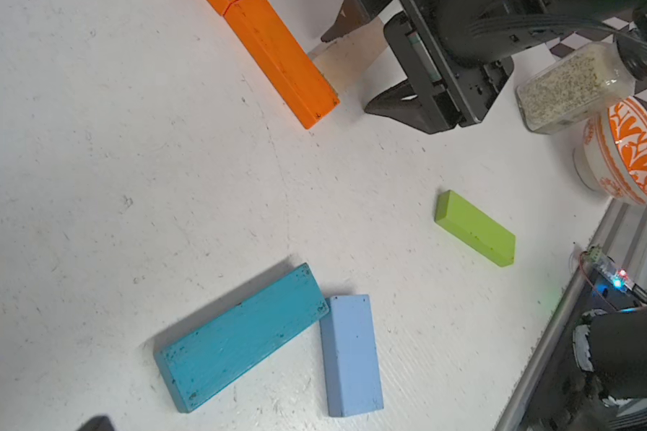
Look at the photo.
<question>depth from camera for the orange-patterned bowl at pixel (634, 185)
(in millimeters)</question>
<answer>About 444 millimeters</answer>
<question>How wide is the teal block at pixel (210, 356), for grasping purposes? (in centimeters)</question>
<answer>About 2.9 centimeters</answer>
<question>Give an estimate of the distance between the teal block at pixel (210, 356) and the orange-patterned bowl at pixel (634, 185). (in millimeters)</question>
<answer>About 406 millimeters</answer>
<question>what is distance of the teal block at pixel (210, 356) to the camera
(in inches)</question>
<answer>About 9.1 inches</answer>
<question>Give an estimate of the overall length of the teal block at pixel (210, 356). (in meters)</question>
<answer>About 0.092 meters</answer>
